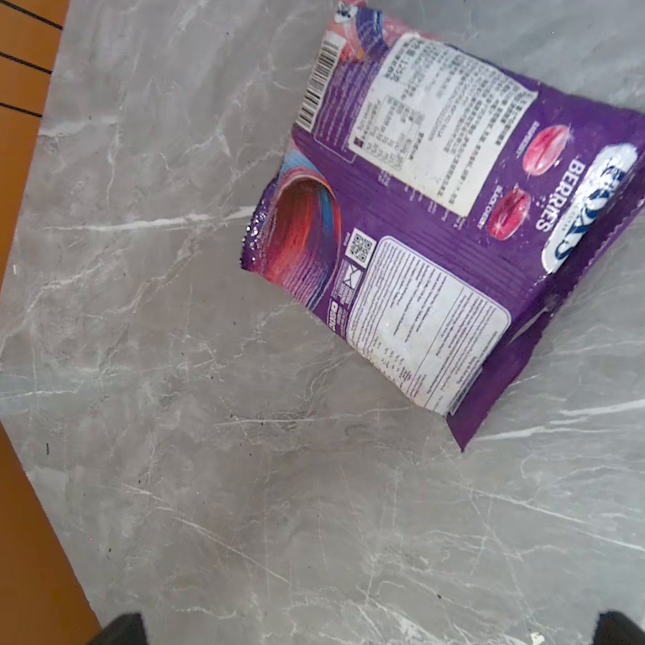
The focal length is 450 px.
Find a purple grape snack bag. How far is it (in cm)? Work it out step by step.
Position in the image: (460, 184)
Endpoints: (311, 75), (577, 282)
Size in pixels = √((577 - 311)² + (282 - 75)²) = 337 px
Physical size ≈ 13.8 cm
Depth = focal length · physical size / size in pixels = 450 · 13.8 / 337 = 18.4 cm
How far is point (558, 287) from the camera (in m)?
0.171
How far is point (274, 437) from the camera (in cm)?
28.7
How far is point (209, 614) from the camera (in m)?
0.352
